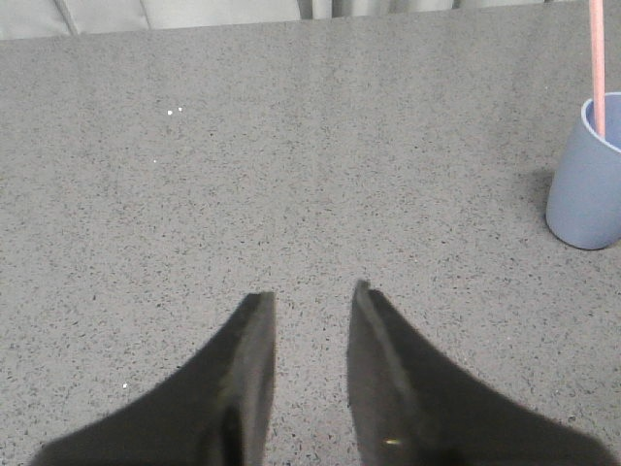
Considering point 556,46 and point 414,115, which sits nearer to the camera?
point 414,115

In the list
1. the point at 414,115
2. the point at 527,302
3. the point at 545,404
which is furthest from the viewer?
the point at 414,115

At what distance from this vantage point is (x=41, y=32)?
0.596 m

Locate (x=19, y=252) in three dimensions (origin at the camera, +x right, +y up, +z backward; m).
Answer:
(-0.231, -0.033, -0.380)

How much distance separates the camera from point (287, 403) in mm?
302

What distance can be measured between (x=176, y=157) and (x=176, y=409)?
1.353 ft

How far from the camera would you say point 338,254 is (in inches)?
14.98

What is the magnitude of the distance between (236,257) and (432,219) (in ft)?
0.551

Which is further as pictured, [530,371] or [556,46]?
[556,46]

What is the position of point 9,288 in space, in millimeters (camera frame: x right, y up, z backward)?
(-225, -58, -358)

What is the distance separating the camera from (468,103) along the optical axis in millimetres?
519

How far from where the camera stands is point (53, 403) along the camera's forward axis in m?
0.301

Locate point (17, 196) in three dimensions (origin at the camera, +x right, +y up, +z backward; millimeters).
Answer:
(-257, 13, -421)

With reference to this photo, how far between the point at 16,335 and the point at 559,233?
0.413 meters

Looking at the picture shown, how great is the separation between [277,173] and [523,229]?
0.219 meters

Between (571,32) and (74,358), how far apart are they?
671 mm

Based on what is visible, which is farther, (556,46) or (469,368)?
(556,46)

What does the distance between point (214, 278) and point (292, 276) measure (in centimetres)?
5.9

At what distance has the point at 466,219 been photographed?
0.406 m

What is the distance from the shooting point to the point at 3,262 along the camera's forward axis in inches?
14.69

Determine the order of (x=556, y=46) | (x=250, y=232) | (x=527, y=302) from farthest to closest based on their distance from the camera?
1. (x=556, y=46)
2. (x=250, y=232)
3. (x=527, y=302)

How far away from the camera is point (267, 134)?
1.577 ft

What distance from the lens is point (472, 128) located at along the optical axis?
1.606 ft
